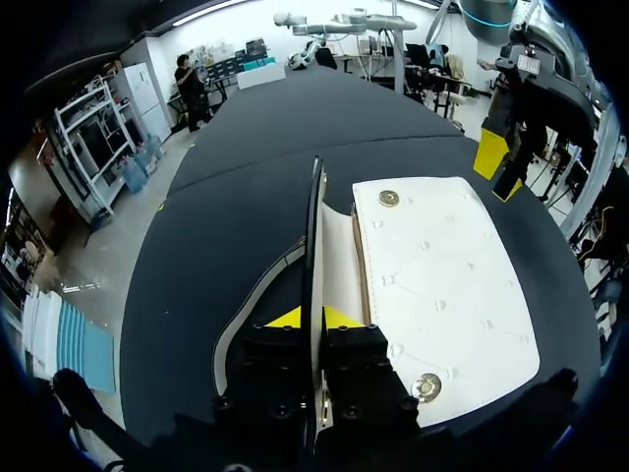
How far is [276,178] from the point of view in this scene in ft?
1.03

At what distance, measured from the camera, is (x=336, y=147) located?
35.3cm

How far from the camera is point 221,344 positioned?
0.16 metres

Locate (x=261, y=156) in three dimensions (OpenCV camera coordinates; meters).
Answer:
(-0.099, -0.148, 0.369)

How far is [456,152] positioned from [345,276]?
0.36m

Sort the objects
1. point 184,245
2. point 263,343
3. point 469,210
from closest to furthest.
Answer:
point 263,343
point 469,210
point 184,245

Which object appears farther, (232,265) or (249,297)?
(232,265)

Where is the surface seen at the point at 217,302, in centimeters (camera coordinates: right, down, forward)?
(-10.0, 7.0, 19.2)

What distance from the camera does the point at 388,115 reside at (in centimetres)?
45.0

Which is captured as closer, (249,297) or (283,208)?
(249,297)

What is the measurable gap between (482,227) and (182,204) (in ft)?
1.39

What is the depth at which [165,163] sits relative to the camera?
2541mm

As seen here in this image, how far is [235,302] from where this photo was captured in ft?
0.63

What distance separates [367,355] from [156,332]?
235 mm

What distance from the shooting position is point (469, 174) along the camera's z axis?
0.28 m

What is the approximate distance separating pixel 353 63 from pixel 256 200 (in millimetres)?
5250

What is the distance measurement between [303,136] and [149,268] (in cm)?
37.8

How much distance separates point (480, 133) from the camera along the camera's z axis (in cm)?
206.9

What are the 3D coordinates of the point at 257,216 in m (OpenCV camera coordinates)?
(-0.073, -0.023, 0.264)

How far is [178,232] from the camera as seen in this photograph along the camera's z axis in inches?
10.54

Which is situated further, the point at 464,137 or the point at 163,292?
the point at 464,137

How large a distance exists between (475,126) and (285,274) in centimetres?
374.3

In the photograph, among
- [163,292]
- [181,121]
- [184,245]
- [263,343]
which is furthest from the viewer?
[181,121]
